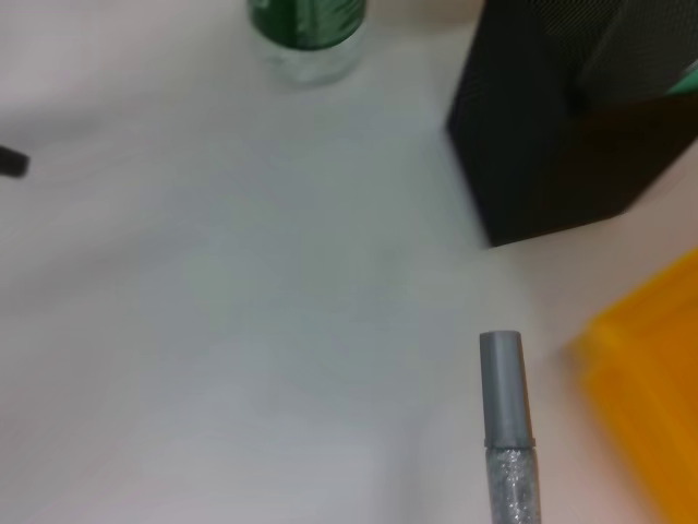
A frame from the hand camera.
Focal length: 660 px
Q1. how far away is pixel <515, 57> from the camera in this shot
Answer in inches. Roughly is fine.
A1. 9

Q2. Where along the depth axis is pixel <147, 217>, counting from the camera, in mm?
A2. 314

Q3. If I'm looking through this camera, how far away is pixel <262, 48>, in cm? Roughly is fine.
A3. 33

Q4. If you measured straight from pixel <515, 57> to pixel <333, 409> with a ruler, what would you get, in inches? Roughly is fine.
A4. 6

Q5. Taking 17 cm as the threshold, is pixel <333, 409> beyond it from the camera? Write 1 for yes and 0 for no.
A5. 1

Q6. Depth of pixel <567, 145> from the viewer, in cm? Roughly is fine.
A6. 23

